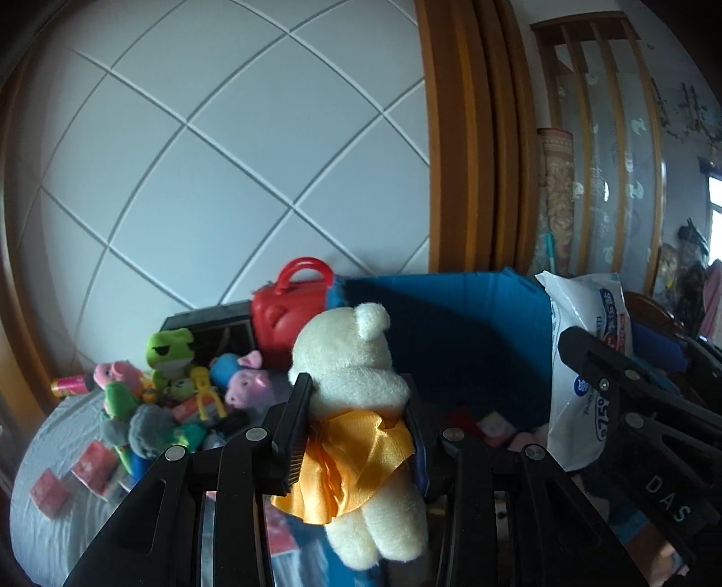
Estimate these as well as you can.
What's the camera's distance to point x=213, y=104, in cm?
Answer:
53.8 centimetres.
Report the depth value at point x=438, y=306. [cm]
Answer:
58.3 centimetres.
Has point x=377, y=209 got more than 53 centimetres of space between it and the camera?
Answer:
Yes.
